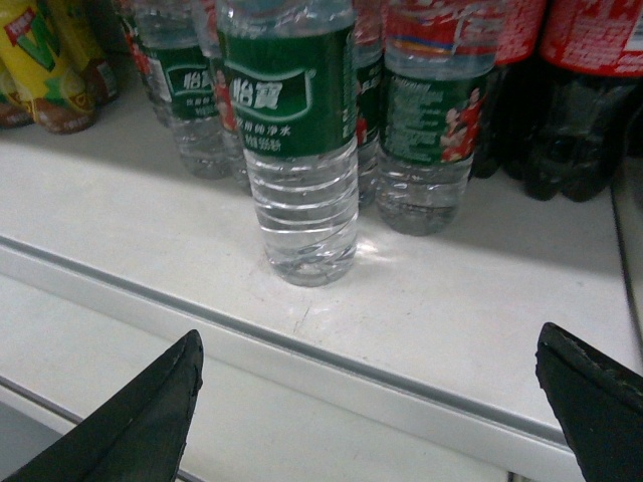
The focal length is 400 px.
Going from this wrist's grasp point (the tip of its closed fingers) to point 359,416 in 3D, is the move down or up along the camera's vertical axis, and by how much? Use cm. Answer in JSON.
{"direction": "down", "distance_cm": 7.5}

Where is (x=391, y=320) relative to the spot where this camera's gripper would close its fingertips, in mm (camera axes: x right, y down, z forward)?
(28, 20, 140)

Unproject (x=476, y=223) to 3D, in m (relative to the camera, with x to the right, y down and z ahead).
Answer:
(0.110, -0.020, 0.299)

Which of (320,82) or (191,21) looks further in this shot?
(191,21)

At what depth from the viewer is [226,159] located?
13.67 inches

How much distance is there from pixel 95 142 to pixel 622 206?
494 mm

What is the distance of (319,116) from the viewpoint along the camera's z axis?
17.9cm

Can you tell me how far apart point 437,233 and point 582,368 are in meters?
0.21

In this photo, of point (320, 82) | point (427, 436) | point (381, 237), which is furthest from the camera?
point (381, 237)

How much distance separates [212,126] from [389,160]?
0.504 ft

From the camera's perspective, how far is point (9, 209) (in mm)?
346

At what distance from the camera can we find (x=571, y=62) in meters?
0.24

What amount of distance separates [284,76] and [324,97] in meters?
0.02

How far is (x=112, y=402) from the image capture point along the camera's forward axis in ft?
0.24

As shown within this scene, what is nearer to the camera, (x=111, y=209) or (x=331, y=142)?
(x=331, y=142)

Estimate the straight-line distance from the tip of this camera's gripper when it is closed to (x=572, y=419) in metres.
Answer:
0.05

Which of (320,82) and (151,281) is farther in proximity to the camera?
(151,281)

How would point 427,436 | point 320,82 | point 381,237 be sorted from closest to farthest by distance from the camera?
point 320,82
point 427,436
point 381,237

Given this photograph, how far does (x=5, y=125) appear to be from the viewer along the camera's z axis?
452 mm

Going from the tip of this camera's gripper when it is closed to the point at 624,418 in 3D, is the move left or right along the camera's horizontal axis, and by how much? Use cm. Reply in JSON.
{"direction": "right", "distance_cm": 4.5}

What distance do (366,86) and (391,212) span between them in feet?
0.29

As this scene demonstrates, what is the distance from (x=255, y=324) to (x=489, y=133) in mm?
222

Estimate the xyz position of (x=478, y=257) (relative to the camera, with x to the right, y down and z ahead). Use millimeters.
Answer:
(102, 5, 275)

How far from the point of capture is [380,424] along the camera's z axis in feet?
0.76

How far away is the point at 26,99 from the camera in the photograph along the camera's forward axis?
41.0 cm

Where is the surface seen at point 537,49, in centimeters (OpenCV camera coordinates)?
(13.8, -13.3, 26.4)

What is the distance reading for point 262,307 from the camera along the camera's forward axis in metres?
0.25
